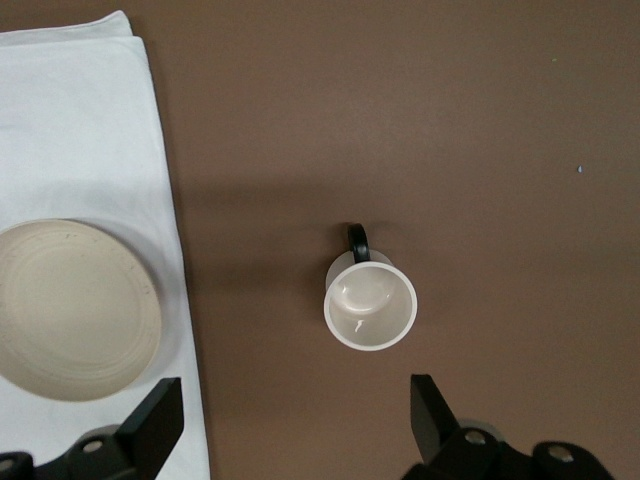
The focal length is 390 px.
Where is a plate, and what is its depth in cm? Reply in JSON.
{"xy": [70, 310], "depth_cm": 47.0}
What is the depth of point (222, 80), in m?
0.427
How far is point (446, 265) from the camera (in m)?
0.474
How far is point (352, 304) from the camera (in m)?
0.478
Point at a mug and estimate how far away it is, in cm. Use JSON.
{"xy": [369, 300], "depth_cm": 47.7}
